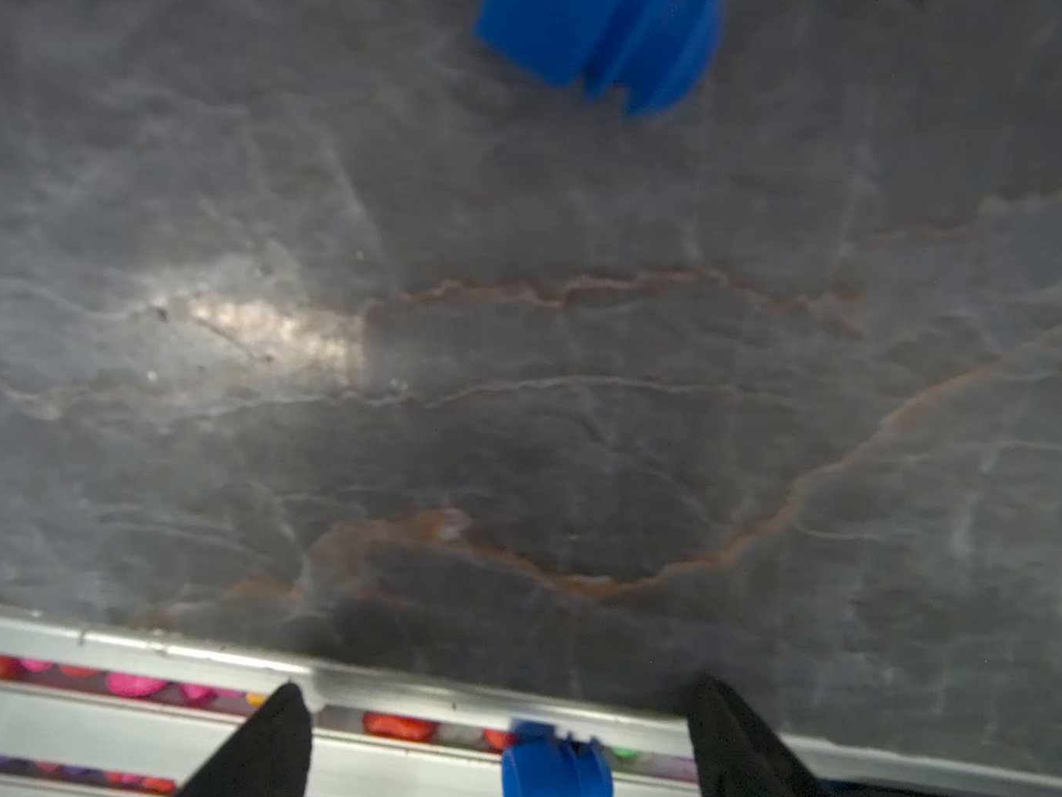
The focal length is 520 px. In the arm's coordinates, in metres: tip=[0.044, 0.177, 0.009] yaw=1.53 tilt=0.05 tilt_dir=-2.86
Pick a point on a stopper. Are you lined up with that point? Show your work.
Stopper: pixel (556, 781)
Going straight down, the gripper lands at: (501, 699)
Gap right in the picture ≈ 0.010 m
Gap up in the picture ≈ -0.012 m
Picture right, in the arm's axes = (cos(yaw), sin(yaw)) = (cos(1.53), sin(1.53)) = (0.041, 0.999)
Picture up, in the arm's axes = (-sin(yaw), cos(yaw)) = (-0.999, 0.041)
Move = gap right × picture right + gap up × picture up = 0.010 × (0.041, 0.999) + (-0.012) × (-0.999, 0.041) = (0.012, 0.009) m
Goal = tip + move = (0.044, 0.177) + (0.012, 0.009) = (0.056, 0.186) m
Distance to move = √(0.012² + 0.009²) = 0.015 m
Lined up (within 0.02 m)? 0.015 < 0.02, so yes
